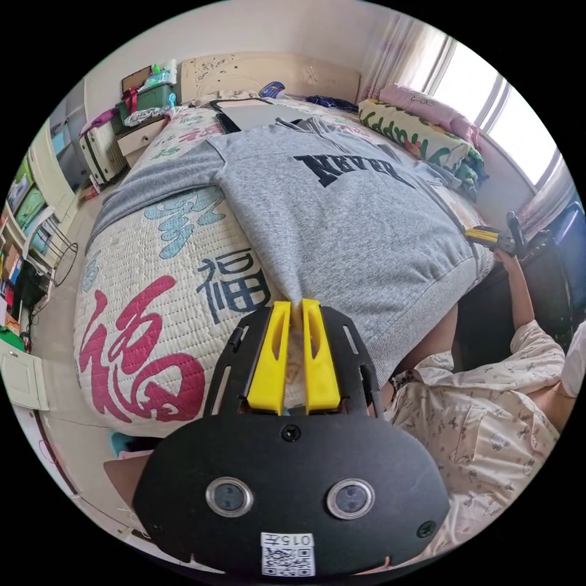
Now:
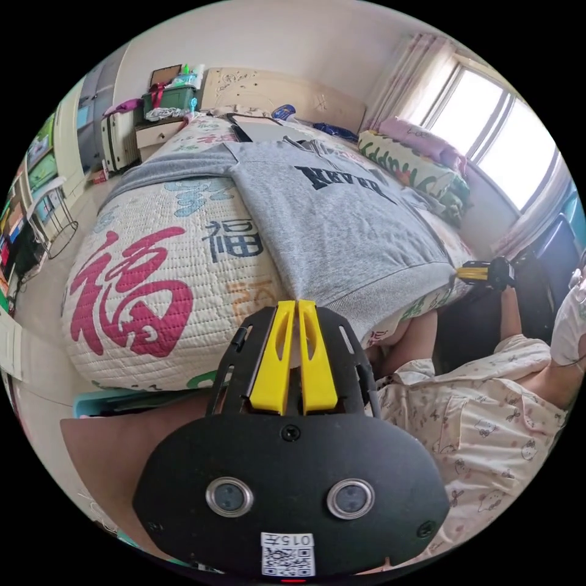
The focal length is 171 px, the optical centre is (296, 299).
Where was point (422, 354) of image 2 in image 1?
[442, 348]
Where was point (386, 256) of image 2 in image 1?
[413, 272]
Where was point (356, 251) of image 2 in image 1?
[380, 276]
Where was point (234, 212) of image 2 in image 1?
[229, 241]
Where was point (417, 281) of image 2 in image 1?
[445, 294]
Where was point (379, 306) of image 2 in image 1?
[406, 341]
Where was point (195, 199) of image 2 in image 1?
[181, 228]
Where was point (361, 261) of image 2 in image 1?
[386, 289]
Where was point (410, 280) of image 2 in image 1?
[438, 296]
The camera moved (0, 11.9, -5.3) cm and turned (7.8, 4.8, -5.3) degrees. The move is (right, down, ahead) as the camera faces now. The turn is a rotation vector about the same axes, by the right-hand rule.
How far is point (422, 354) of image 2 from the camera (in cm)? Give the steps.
Match in image 1: (442, 348)
Lens distortion: too large to triangulate
Estimated depth ≈ 75.9 cm
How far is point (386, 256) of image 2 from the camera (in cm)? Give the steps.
Match in image 1: (413, 272)
Lens distortion: too large to triangulate
Estimated depth ≈ 39.0 cm
